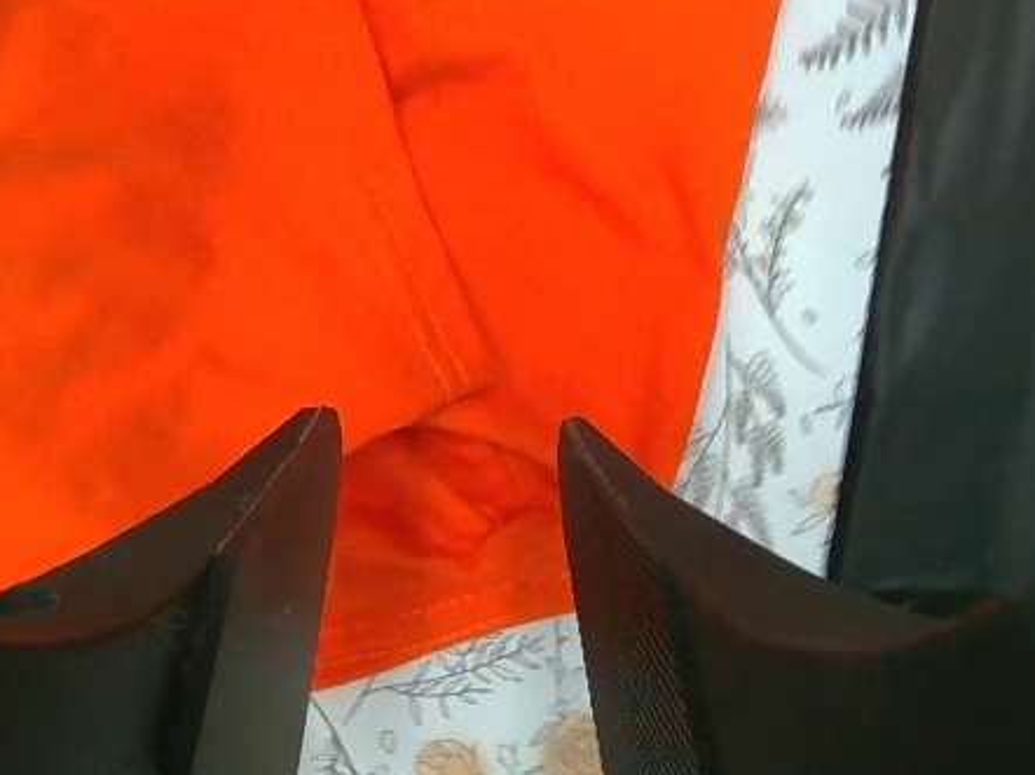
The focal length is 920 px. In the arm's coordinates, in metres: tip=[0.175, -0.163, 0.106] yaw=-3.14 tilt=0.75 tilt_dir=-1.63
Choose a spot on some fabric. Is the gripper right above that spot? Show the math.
Fabric: at (127, 230)
Spot straight below the gripper: (427, 354)
Gap right in the picture ≈ -0.068 m
Gap up in the picture ≈ 0.030 m
Picture right, in the arm's axes = (cos(yaw), sin(yaw)) = (cos(-3.14), sin(-3.14)) = (-1.000, -0.002)
Picture up, in the arm's axes = (-sin(yaw), cos(yaw)) = (0.002, -1.000)
Move = gap right × picture right + gap up × picture up = -0.068 × (-1.000, -0.002) + 0.030 × (0.002, -1.000) = (0.068, -0.030) m
New position = tip + move = (0.175, -0.163) + (0.068, -0.030) = (0.243, -0.193) m
Distance to move = √(0.068² + (-0.030)²) = 0.074 m
Lined up (within 0.02 m)? 0.074 ≥ 0.02, so no
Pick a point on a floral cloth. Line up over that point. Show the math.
Floral cloth: at (450, 764)
Spot straight below the gripper: (427, 354)
Gap right in the picture ≈ 0.008 m
Gap up in the picture ≈ -0.124 m
Picture right, in the arm's axes = (cos(yaw), sin(yaw)) = (cos(-3.14), sin(-3.14)) = (-1.000, -0.002)
Picture up, in the arm's axes = (-sin(yaw), cos(yaw)) = (0.002, -1.000)
Move = gap right × picture right + gap up × picture up = 0.008 × (-1.000, -0.002) + (-0.124) × (0.002, -1.000) = (-0.008, 0.124) m
New position = tip + move = (0.175, -0.163) + (-0.008, 0.124) = (0.167, -0.039) m
Distance to move = √((-0.008)² + 0.124²) = 0.124 m
Lined up already (within 0.02 m)? 0.124 ≥ 0.02, so no
